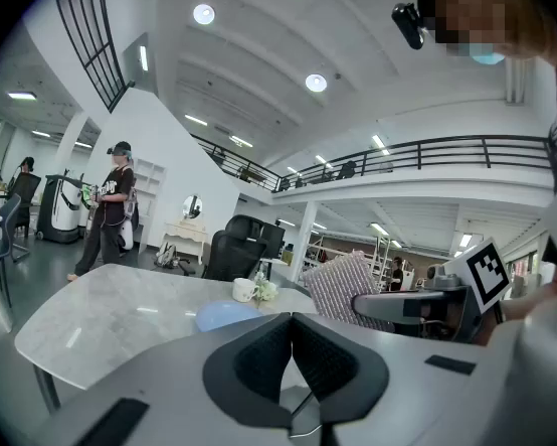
**Question:** At what distance from the camera does the surface at (233, 157) appear (mm)?
**Answer:** 5478

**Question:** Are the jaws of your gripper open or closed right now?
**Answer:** My gripper looks closed, or very nearly so, with its two black fingers close together.

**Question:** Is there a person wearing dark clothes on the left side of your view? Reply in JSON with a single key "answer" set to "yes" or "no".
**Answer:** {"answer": "yes"}

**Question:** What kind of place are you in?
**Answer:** I'm in a large, bright indoor workspace with high white ceilings and a railed upper level.

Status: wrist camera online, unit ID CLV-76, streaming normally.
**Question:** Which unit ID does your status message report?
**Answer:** The status message reports unit ID CLV-76.

